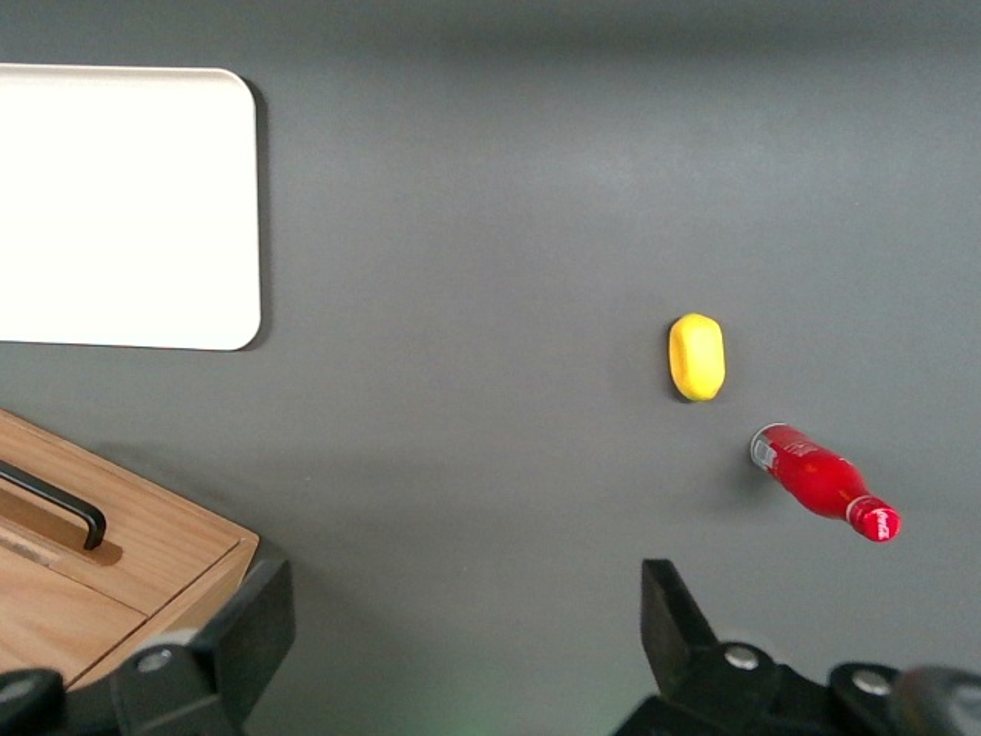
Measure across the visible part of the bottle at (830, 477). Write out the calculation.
True size ≈ 5.0 cm
Opposite edges: (810, 510), (842, 458)
Apparent size = sqrt((842 - 810)^2 + (510 - 458)^2) = 61 px
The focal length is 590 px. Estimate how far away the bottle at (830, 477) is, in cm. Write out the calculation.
Depth = focal length * true size / apparent size = 590 * 5.0 / 61 = 48.4 cm
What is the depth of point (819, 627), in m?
0.614
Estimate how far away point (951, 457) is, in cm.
58.2
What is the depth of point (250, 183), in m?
0.562
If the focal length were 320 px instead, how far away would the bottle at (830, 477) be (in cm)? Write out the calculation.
Depth = focal length * true size / apparent size = 320 * 5.0 / 61 = 26.2 cm
